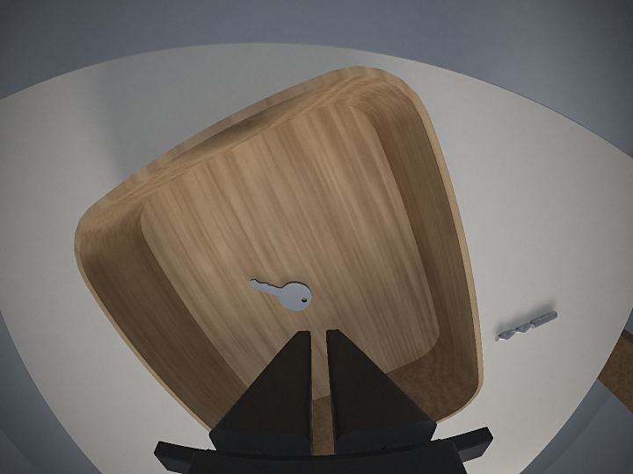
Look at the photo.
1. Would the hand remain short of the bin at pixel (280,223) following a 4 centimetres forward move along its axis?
Yes.
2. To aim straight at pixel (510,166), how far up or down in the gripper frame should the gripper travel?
8.5 centimetres up.
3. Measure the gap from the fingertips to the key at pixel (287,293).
About 7.2 centimetres.
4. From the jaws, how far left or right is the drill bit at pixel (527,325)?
22.8 centimetres right.
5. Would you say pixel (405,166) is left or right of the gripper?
Right.
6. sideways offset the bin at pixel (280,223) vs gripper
2.3 centimetres left.
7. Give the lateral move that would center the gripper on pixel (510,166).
16.0 centimetres right.
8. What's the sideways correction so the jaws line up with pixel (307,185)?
0.6 centimetres left.
